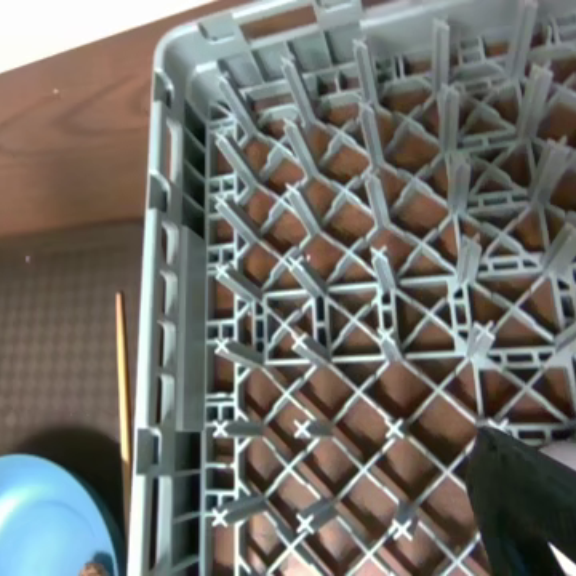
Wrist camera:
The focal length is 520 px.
Q1. What left/right and up/down correction puts the blue plate near (31, 527) dead ahead of the jaws? Give it in cm.
A1. left 16.6cm, down 32.1cm

Q2. fingertips to the blue plate near (31, 527), forward component along the gripper's pointing direction only? Give it in cm.
A2. 26.1cm

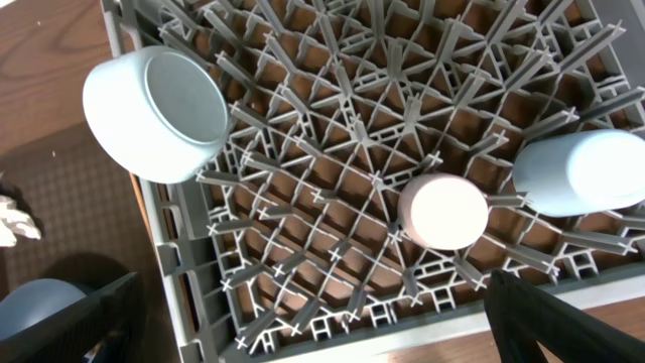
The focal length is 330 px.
Q3. What left/right and up/down correction puts the white bowl near (153, 100) dead ahead of the jaws? Give it in cm.
A3. left 12.3cm, up 2.5cm

Q4. fingertips to the white bowl near (153, 100), forward component along the gripper's pointing direction only? Give it in cm.
A4. 16.9cm

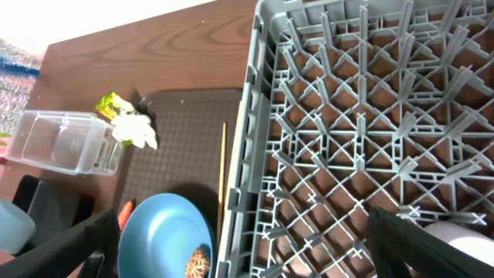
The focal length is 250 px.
Q5. What left/right and up/down correction puts the blue plate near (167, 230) dead ahead of the jaws? Give it in cm.
A5. left 15.2cm, down 29.2cm

Q6. fingertips to the blue plate, forward component along the gripper's pointing direction only? Give it in cm.
A6. 29.2cm

